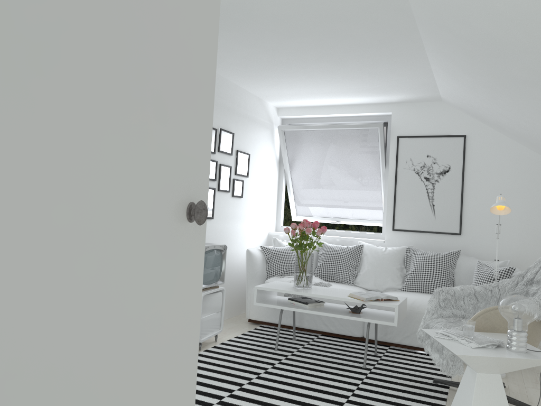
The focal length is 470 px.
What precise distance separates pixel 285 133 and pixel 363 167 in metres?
1.05

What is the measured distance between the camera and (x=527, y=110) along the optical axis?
11.6 ft

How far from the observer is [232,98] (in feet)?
16.0

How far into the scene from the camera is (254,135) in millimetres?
5394

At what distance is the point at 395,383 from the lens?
3291mm

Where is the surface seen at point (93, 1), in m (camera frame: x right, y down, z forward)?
(-0.22, -0.25, 0.59)

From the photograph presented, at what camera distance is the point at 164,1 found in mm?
699

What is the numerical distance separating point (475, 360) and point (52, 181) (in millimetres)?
2282

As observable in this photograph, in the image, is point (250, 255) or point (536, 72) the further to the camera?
point (250, 255)

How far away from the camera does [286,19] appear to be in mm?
3240

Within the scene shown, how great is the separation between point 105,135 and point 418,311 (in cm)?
396

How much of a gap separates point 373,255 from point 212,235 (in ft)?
5.52

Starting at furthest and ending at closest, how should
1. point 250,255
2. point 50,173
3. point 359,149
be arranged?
point 359,149 → point 250,255 → point 50,173

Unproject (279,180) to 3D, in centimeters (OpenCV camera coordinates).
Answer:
(11, -29, 605)

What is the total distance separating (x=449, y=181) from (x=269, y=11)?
293 cm

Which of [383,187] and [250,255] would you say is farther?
[383,187]

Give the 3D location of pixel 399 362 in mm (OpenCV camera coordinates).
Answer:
(1047, 1291, 3797)

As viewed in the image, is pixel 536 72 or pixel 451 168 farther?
pixel 451 168

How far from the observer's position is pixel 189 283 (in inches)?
30.5

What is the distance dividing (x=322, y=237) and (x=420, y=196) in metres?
1.22

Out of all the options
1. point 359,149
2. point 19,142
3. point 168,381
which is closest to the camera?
point 19,142

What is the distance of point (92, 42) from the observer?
59cm

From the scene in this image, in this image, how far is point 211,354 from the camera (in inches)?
146
